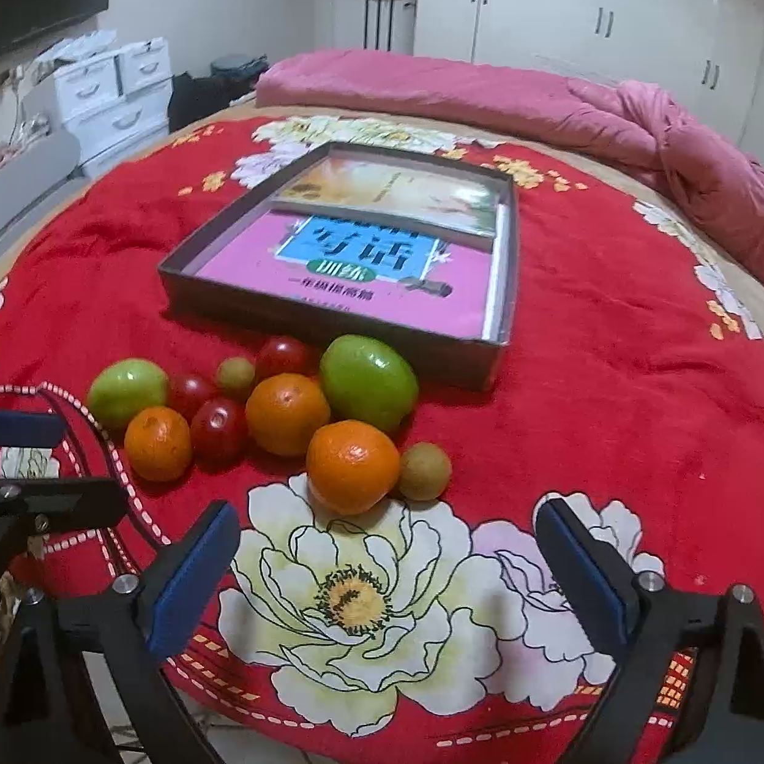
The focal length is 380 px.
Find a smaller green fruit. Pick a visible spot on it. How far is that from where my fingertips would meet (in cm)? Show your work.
Where the fingertips would meet: at (392, 500), depth ≈ 12.9 cm
Smaller green fruit: at (425, 466), depth ≈ 16.5 cm
Forward = object depth - fingertip depth = 16.5 - 12.9 = 3.6 cm
Right of the fingertips ≈ 1.5 cm
Down from the fingertips ≈ -0.6 cm
Straight-line distance = √(forward² + right² + down²) = √(3.6² + 1.5² + (-0.6)²) = 3.9 cm
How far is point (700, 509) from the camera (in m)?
0.159
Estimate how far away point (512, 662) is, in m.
0.121
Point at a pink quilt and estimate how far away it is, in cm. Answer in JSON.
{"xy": [633, 127], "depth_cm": 51.3}
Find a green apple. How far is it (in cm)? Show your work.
Position in the image: (368, 384)
Edges: (320, 365), (417, 398)
Apparent size = √((417 - 320)² + (398 - 365)²) = 102 px
Actual size ≈ 5.1 cm
Depth = focal length × actual size / apparent size = 380 × 5.1 / 102 = 19.0 cm
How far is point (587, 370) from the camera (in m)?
0.217
